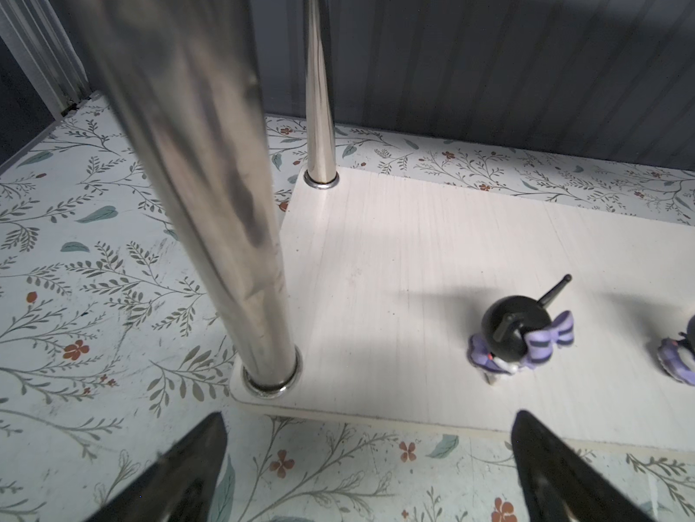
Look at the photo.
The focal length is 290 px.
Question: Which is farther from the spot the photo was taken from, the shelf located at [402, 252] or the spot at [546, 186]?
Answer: spot at [546, 186]

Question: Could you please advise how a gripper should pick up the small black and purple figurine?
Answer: Gently, around its body

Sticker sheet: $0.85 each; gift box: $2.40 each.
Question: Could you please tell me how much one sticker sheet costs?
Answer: One sticker sheet costs $0.85.

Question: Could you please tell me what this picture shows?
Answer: It shows a white board with metal posts holding small black and purple figurines, on a surface with a leaf and flower pattern, with dark gripper fingers at the bottom edge.

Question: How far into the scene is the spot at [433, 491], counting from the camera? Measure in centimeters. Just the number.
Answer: 18.6

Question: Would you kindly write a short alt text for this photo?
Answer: A small black and purple figurine sits on a white board with shiny metal posts.

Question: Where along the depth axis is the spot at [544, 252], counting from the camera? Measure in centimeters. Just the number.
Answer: 23.0

